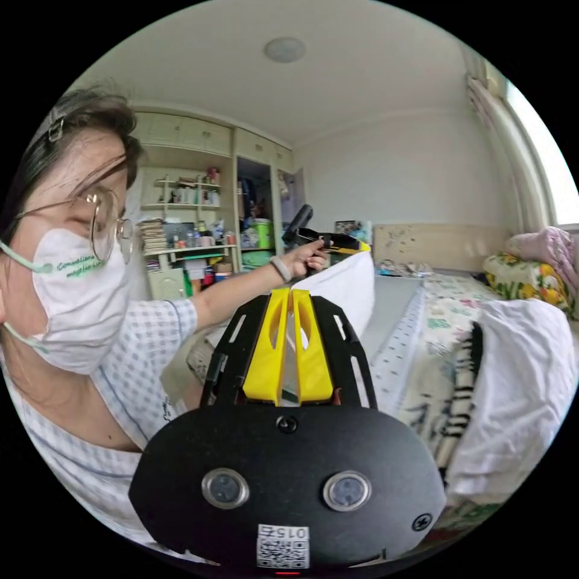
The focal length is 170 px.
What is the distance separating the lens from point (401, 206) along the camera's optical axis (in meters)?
1.91

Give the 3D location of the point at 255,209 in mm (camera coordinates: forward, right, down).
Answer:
(2635, -523, -1438)

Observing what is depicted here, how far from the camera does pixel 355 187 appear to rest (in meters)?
2.26

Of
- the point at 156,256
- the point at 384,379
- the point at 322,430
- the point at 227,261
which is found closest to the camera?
the point at 322,430

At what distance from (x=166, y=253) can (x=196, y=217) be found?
94.5cm

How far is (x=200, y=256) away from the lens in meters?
2.12

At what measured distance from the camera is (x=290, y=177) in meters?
2.86

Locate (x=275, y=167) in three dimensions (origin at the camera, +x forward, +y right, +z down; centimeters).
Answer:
(249.5, -19.8, -220.9)

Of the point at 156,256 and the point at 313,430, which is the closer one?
the point at 313,430

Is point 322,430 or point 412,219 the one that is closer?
point 322,430

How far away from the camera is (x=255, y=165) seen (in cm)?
233.6

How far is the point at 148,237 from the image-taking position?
1.56 m

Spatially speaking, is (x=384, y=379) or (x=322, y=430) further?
(x=384, y=379)

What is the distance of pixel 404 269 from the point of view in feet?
5.49

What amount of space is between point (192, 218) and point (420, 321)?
298.2 centimetres

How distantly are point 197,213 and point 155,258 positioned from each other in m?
1.02

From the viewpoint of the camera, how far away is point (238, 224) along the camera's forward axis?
2336mm

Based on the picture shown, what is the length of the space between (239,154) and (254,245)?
4.810ft

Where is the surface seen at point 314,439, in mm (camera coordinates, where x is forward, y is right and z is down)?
(40, 8, 43)

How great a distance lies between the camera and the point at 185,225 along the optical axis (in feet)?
6.97

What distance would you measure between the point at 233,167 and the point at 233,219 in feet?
2.71

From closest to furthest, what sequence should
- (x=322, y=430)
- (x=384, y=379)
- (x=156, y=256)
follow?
(x=322, y=430), (x=384, y=379), (x=156, y=256)

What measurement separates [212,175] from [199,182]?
0.24m
